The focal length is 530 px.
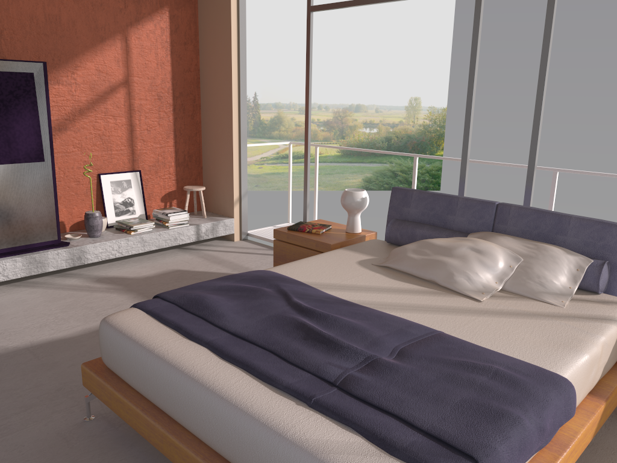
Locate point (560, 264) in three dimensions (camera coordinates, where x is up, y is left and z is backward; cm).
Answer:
(-19, -141, -299)

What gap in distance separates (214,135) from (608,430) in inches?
185

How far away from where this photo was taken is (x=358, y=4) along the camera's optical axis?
14.9ft

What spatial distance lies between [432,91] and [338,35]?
4.64 metres

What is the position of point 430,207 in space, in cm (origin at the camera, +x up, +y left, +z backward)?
(17, -88, -384)

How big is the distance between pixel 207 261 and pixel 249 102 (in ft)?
58.3

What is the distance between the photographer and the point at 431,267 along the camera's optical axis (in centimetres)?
312

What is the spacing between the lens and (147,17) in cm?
546

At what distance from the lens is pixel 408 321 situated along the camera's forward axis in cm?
254

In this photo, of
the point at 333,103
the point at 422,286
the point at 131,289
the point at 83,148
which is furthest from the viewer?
the point at 333,103

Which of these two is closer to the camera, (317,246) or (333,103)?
(317,246)

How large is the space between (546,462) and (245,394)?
3.76ft

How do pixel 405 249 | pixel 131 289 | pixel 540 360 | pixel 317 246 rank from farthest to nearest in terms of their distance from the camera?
pixel 131 289 → pixel 317 246 → pixel 405 249 → pixel 540 360

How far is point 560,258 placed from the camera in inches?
119

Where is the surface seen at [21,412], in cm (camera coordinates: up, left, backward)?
(-93, 148, -276)

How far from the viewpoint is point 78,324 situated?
3818 millimetres

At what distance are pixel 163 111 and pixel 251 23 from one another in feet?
56.1

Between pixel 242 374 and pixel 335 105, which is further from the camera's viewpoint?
pixel 335 105

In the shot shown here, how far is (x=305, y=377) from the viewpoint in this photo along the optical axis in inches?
79.0

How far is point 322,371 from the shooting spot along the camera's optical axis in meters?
2.02

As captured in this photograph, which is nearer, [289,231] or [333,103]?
[289,231]

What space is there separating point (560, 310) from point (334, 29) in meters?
20.9

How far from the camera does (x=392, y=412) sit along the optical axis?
5.85 feet
